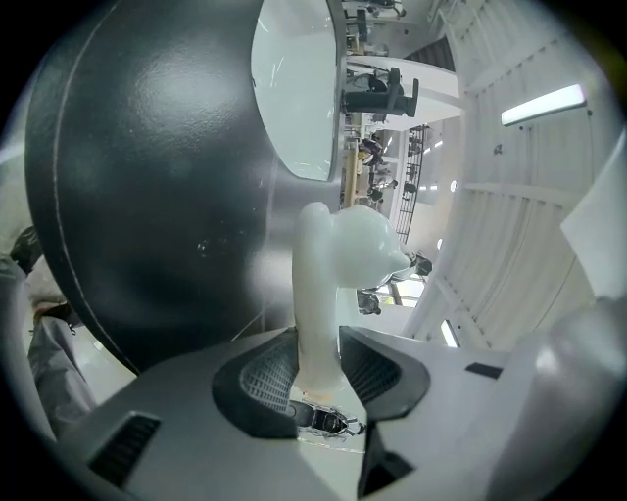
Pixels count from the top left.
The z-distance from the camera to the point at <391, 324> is 12.3 ft.
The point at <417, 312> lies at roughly 9.9 ft from the camera.
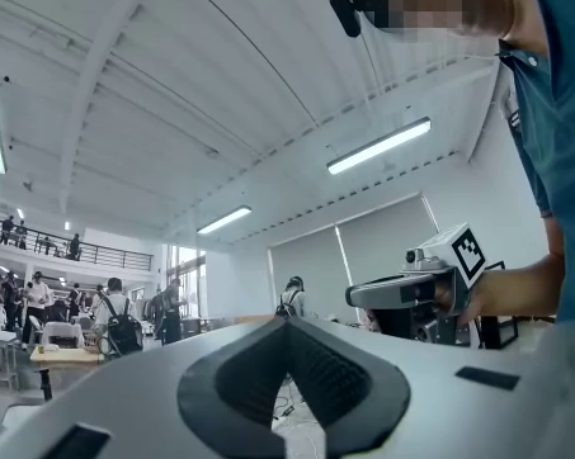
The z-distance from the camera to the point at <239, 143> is 6.3 ft.
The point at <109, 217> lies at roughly 8.6 ft from the camera.
